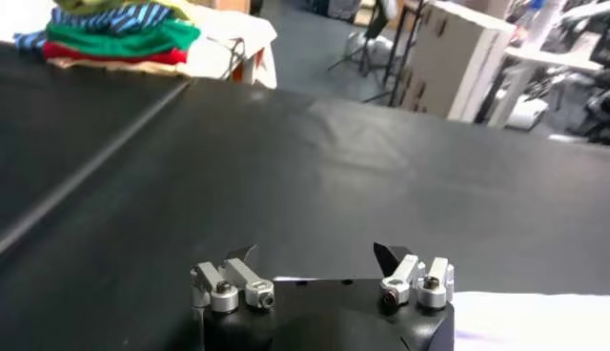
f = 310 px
Which of pixel (137, 254) and pixel (455, 62) is at the front, depth-wise? Use a full sentence.
In this photo, of pixel (137, 254) and pixel (455, 62), the one closer to the camera is pixel (137, 254).
If I'm looking through this camera, how far away is pixel (387, 65) (m)? No need to be exact. Use a full sentence.
Pixel (387, 65) sits 3.21 m from the camera.
depth of pixel (473, 30)
Answer in m. No need to be exact. Use a full sentence.
The estimated depth of pixel (473, 30) from the camera is 1.15 m.
For this image, determine the depth of pixel (431, 173). Answer in m. No need to be exact. Use a full sentence.
The camera is separated from pixel (431, 173) by 0.41 m.
How much distance separates the camera from pixel (559, 180) (m)? No need to be exact. Use a full sentence.
Pixel (559, 180) lies at roughly 0.44 m from the camera.
camera to pixel (518, 116) distance pls
Answer in m. No need to be exact. Use a full sentence.
The distance between the camera and pixel (518, 116) comes out to 2.53 m.
